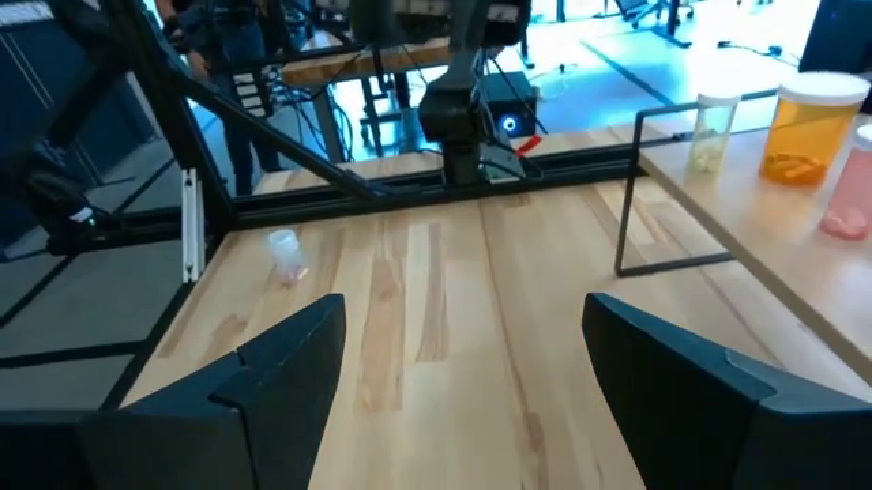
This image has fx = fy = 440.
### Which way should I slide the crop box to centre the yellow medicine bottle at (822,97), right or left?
right

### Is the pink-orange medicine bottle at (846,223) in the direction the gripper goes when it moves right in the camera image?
yes

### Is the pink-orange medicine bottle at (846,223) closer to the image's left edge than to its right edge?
no

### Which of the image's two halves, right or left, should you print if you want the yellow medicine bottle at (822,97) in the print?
right

